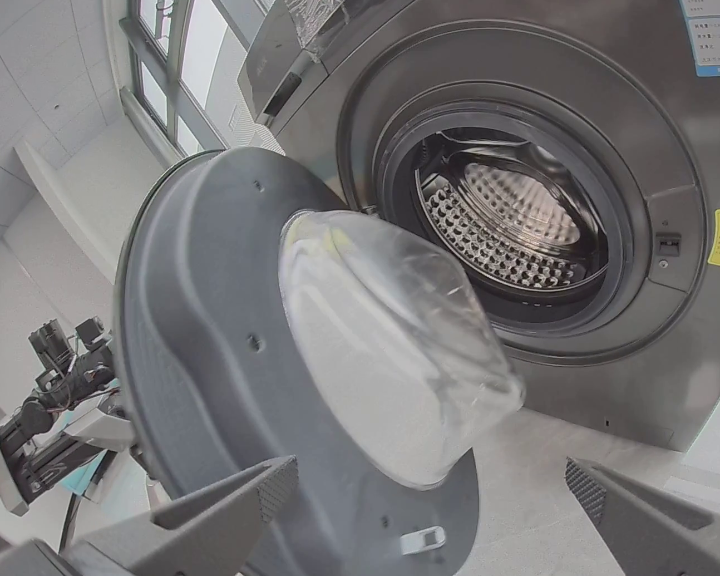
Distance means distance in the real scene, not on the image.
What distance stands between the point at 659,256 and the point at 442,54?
25.3 centimetres

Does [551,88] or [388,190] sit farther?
[388,190]

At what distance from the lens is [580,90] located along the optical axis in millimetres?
142

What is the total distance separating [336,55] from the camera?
255 millimetres

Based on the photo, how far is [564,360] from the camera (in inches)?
13.54

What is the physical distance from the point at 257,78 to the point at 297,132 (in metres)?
0.098

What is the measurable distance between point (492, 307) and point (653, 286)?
0.806 feet

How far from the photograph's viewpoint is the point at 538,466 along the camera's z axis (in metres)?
0.441

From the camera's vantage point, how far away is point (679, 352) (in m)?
0.186

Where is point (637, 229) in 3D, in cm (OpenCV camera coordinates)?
(22.7, -5.7, 17.1)

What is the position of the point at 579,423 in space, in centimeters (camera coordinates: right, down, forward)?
(43.0, 27.0, 43.0)

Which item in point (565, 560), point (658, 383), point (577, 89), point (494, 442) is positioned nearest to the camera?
point (577, 89)

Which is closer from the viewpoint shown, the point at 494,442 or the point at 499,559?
the point at 499,559

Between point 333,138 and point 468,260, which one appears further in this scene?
point 468,260

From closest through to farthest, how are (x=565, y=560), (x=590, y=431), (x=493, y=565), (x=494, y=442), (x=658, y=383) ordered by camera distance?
(x=658, y=383)
(x=565, y=560)
(x=493, y=565)
(x=590, y=431)
(x=494, y=442)

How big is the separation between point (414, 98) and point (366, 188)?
16.5cm

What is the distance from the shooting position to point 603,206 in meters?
0.184

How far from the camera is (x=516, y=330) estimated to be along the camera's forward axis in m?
0.386

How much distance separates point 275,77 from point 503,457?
2.551 feet

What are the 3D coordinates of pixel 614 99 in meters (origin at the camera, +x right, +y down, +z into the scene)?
(0.160, -0.134, 0.127)

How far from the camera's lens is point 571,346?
31.8 cm

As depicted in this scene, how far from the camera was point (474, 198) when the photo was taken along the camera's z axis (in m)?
0.572

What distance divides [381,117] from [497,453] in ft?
2.147
